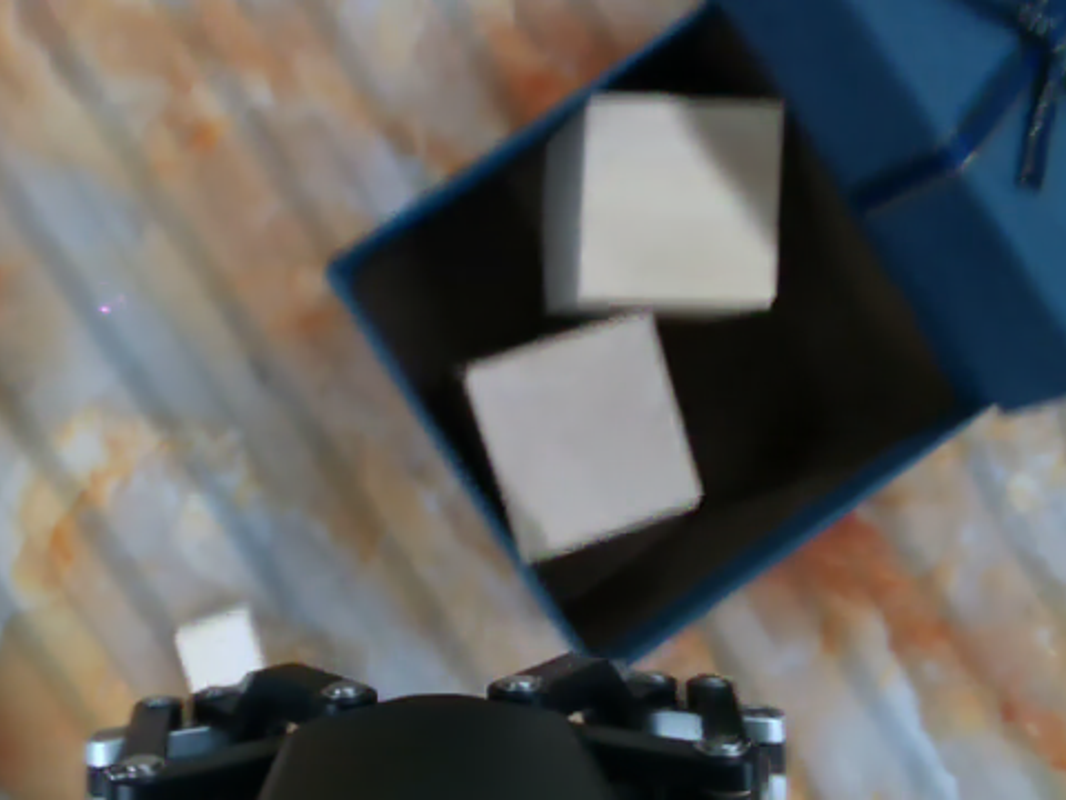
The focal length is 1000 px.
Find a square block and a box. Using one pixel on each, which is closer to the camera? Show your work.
Square block: pixel (665, 163), depth ≈ 30.0 cm
Box: pixel (827, 385), depth ≈ 36.8 cm
Depths: 30.0 < 36.8
Answer: square block
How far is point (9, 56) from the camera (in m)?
0.337
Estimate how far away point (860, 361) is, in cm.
36.9
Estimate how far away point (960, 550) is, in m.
0.382
